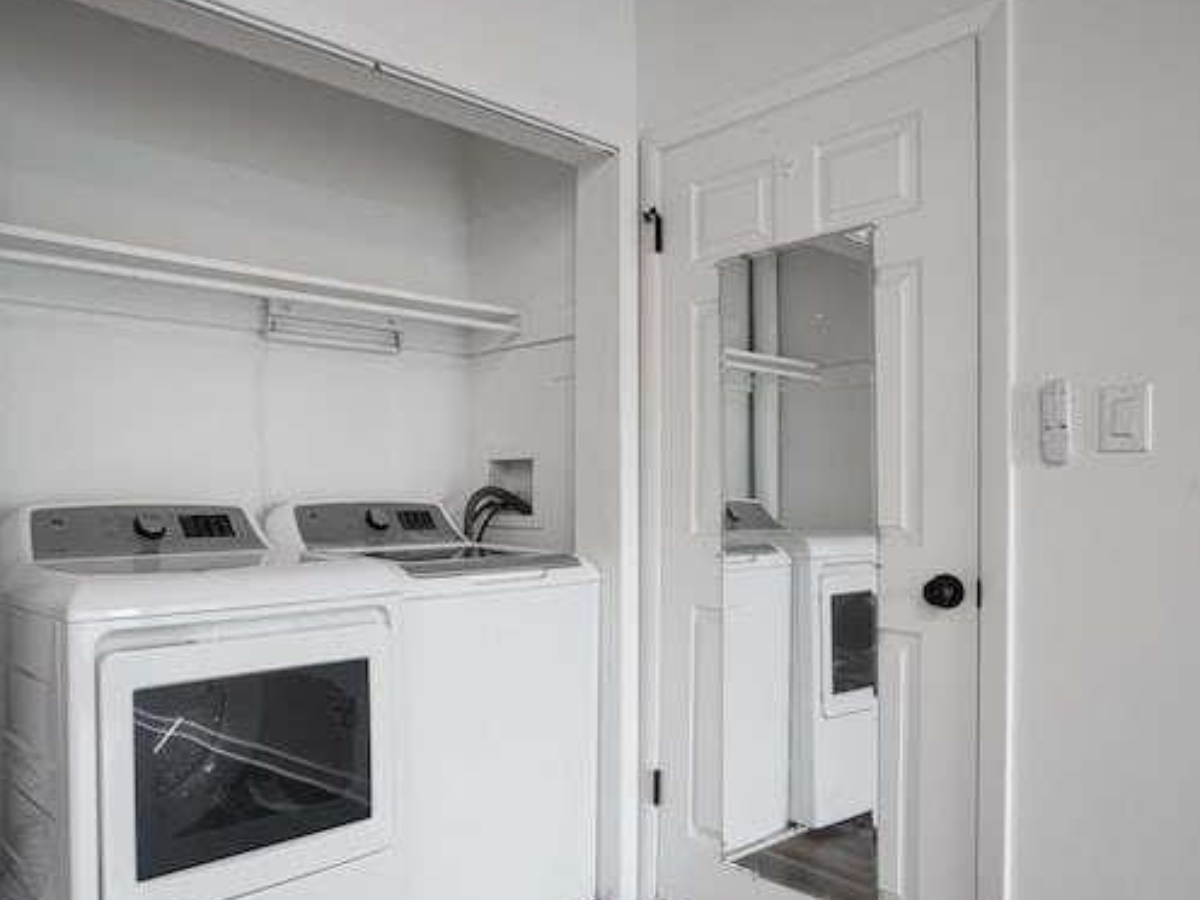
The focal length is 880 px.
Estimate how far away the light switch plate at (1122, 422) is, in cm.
155.2
